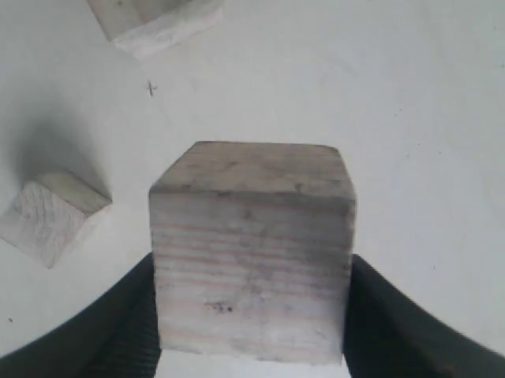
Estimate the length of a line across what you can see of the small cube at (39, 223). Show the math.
Real size ≈ 5.7 cm
Opposite edges: (17, 248), (80, 178)
Apparent size = √((80 − 17)² + (248 − 178)²) = 94 px
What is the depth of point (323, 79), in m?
0.246
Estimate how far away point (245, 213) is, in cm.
9.0
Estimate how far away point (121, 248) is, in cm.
26.1
